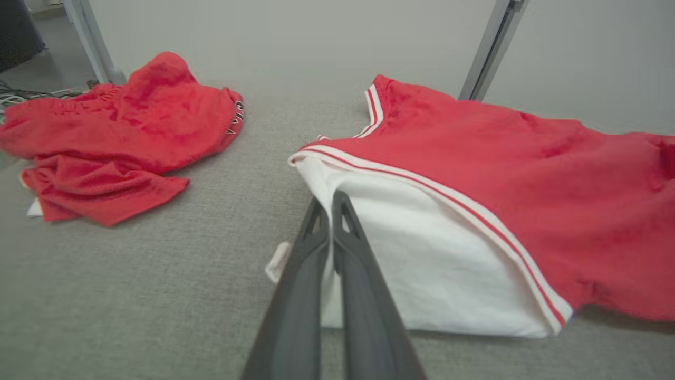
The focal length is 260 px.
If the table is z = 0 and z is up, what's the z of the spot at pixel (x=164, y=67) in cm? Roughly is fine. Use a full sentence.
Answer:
Relative to the table, the height of the spot at pixel (x=164, y=67) is 3 cm.
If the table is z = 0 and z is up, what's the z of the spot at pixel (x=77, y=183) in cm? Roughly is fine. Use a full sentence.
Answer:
Measured up from the table, the spot at pixel (x=77, y=183) is at 3 cm.
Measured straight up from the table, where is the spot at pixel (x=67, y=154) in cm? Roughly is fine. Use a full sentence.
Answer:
Relative to the table, the height of the spot at pixel (x=67, y=154) is 4 cm.
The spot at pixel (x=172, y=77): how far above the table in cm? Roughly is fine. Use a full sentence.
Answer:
The spot at pixel (x=172, y=77) is 2 cm above the table.
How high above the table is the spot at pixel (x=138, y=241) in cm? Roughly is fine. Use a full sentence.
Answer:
The spot at pixel (x=138, y=241) is 0 cm above the table.
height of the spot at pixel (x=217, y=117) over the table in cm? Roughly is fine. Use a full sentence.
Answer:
The spot at pixel (x=217, y=117) is 2 cm above the table.
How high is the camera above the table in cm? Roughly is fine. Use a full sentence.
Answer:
The lens's height over the table is 15 cm.
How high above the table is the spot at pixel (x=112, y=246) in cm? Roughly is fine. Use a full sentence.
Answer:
The spot at pixel (x=112, y=246) is 0 cm above the table.
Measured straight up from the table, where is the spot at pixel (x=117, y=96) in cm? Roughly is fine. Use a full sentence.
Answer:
The spot at pixel (x=117, y=96) is 2 cm above the table.
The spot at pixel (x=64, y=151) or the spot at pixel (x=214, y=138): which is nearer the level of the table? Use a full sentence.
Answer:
The one that's lower is the spot at pixel (x=214, y=138).
